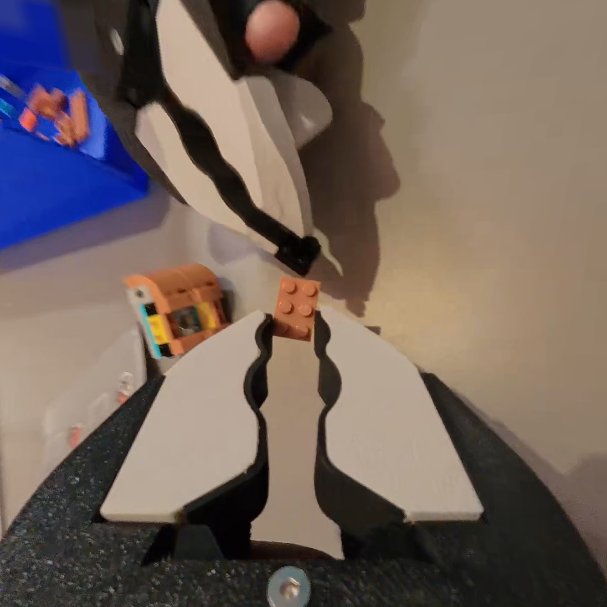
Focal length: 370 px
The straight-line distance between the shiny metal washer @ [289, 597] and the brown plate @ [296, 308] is 10 cm.
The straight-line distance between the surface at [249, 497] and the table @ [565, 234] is 17 cm.
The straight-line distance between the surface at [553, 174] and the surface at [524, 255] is 4 cm.
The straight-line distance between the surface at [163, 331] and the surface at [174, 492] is 16 cm.
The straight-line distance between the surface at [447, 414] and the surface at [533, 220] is 13 cm.
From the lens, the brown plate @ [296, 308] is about 14 cm away.
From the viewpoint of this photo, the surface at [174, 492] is 6 cm away.
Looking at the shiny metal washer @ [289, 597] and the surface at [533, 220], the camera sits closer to the shiny metal washer @ [289, 597].
